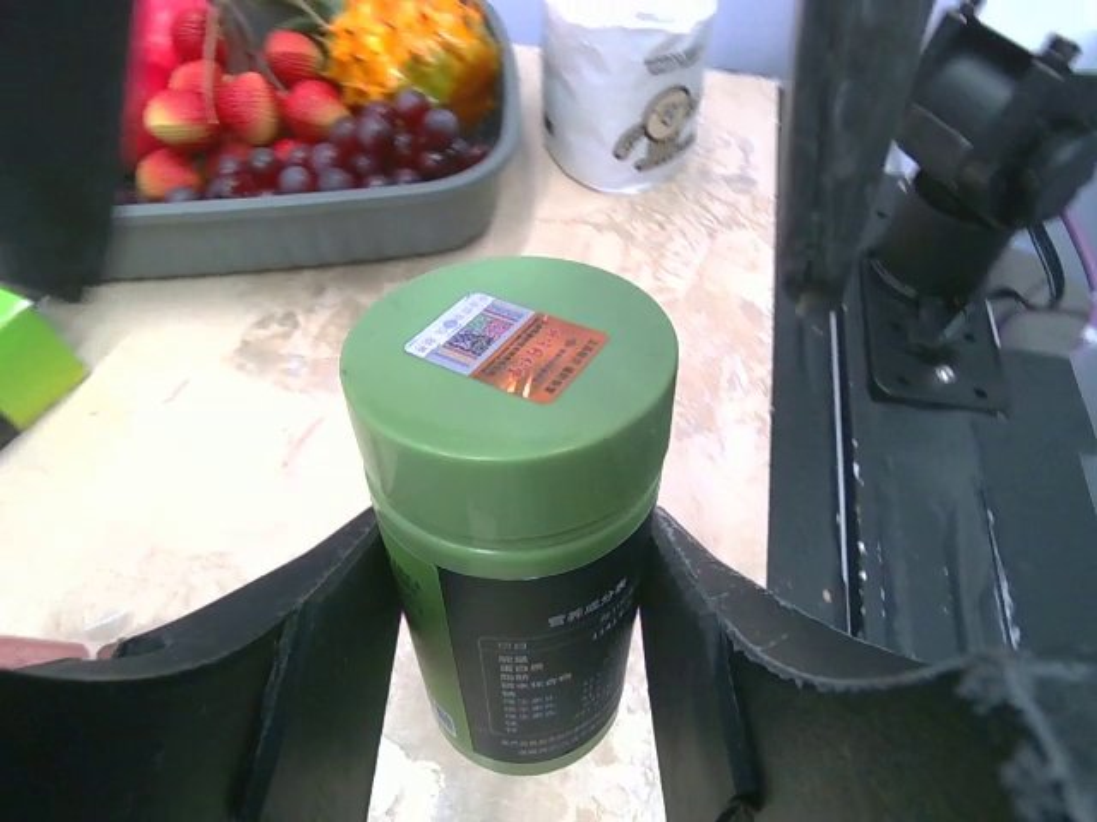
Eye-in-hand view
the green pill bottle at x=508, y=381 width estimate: 4 cm
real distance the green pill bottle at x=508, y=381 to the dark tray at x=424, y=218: 31 cm
